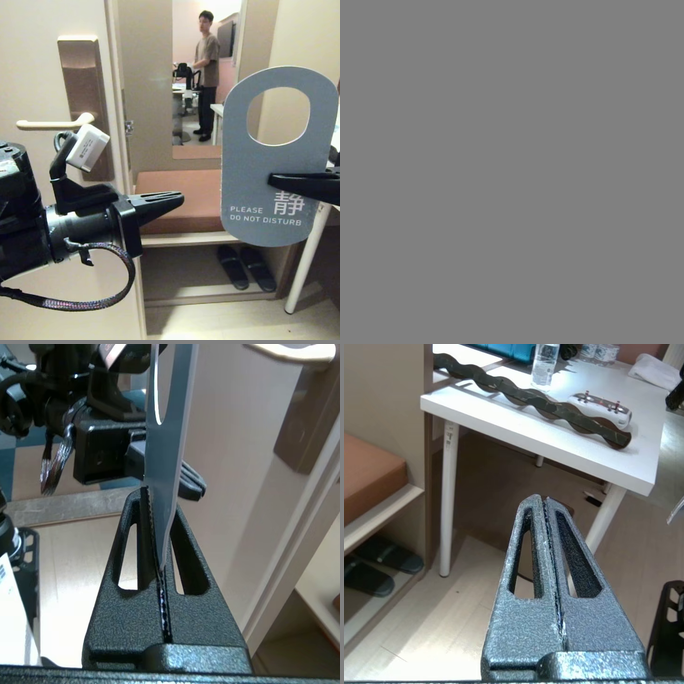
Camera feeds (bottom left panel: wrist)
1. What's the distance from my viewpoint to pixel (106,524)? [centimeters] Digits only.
160
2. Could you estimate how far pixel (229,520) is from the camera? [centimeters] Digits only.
71
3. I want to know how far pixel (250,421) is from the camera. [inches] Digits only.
23
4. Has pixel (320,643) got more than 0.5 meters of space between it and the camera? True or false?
true
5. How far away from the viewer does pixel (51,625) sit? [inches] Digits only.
45
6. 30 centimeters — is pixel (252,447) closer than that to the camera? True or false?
false
